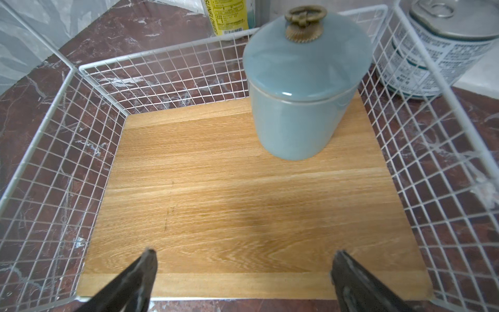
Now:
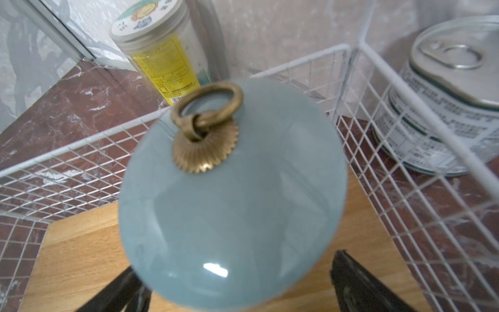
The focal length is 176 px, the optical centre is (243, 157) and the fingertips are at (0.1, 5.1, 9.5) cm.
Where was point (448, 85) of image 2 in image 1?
[427, 24]
